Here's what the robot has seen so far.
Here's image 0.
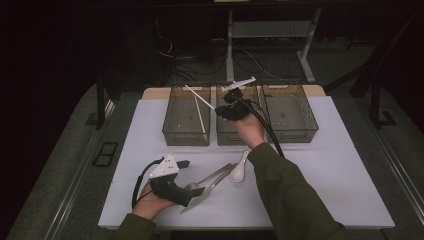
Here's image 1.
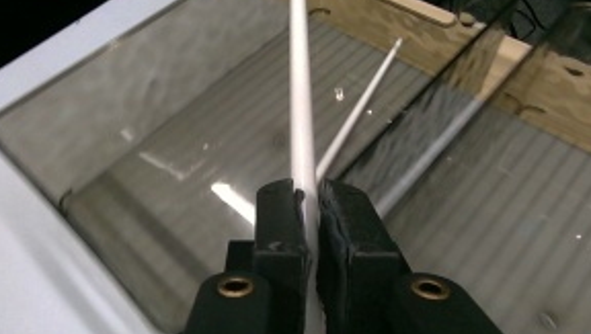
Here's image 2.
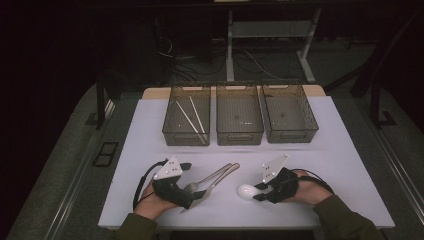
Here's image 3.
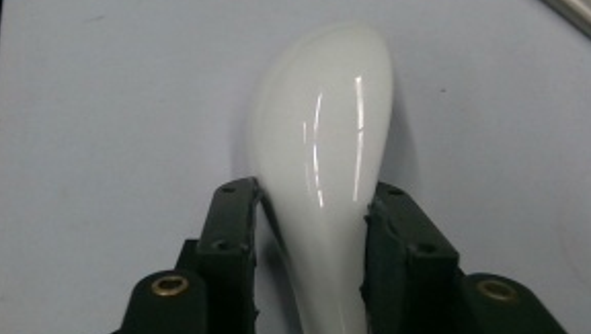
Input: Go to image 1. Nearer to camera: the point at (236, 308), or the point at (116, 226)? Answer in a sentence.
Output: Between the point at (236, 308) and the point at (116, 226), the one closer to the camera is the point at (236, 308).
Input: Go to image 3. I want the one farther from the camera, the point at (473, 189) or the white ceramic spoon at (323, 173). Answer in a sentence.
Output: Out of the point at (473, 189) and the white ceramic spoon at (323, 173), the one further from the camera is the point at (473, 189).
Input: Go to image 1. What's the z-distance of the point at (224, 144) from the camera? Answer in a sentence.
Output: The range from the camera to the point at (224, 144) is 0.293 m.
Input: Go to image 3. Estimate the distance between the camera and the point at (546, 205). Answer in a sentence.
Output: The point at (546, 205) has a depth from the camera of 0.115 m.
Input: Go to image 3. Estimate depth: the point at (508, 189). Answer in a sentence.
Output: The point at (508, 189) is at a depth of 0.117 m.
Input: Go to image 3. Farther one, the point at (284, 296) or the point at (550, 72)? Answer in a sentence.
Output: Of the two, the point at (284, 296) and the point at (550, 72), the farther is the point at (550, 72).
